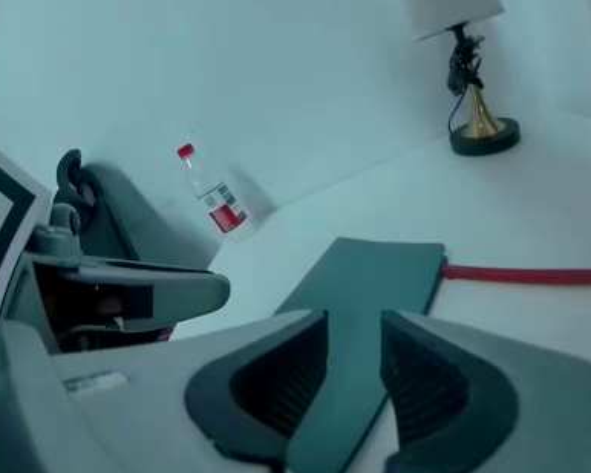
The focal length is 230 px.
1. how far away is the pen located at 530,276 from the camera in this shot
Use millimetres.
~129 millimetres
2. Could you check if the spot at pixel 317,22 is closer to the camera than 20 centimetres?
nope
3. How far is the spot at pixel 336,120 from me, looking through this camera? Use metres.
~0.438 metres
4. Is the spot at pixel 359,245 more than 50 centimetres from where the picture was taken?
nope
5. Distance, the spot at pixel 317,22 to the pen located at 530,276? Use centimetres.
~52.3 centimetres
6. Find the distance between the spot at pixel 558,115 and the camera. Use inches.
~8.7 inches
